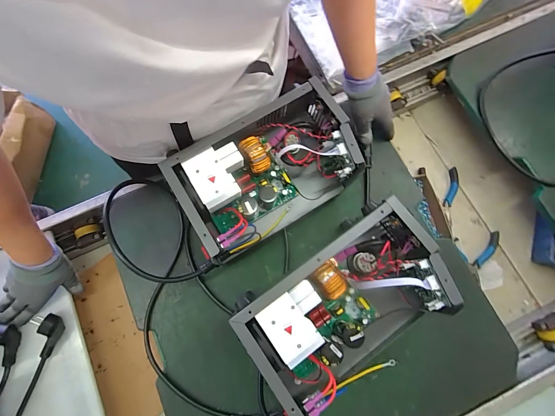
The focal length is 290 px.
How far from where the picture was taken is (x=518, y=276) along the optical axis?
0.637 metres

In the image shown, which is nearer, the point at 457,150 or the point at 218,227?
the point at 218,227

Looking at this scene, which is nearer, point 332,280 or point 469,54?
point 332,280

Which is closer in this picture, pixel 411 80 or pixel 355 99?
pixel 355 99

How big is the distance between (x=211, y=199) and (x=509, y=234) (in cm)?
64.8

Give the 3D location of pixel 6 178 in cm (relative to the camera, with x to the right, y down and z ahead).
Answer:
(-34.3, -3.7, 33.7)

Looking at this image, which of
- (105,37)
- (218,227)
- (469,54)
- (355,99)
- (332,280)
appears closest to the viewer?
(105,37)

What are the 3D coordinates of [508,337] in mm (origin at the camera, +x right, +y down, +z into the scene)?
(400, 227, 530)

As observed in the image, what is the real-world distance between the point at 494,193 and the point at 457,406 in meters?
0.446

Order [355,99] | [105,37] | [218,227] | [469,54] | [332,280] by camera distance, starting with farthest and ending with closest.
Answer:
1. [469,54]
2. [355,99]
3. [218,227]
4. [332,280]
5. [105,37]

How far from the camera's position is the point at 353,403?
19.52 inches

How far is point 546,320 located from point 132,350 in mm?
809

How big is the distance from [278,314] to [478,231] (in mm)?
524

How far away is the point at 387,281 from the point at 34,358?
0.601 meters

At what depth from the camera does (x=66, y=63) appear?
18.7cm

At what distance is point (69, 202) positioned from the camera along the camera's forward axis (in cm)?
127.0

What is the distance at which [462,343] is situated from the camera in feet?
1.731

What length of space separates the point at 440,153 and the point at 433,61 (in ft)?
0.664

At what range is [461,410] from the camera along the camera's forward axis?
1.629ft

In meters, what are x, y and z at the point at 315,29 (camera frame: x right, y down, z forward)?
(0.082, -0.396, 0.638)

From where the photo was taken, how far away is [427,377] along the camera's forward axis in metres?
0.504

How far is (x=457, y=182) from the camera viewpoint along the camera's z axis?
0.667m

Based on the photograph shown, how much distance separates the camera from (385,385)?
0.500 metres
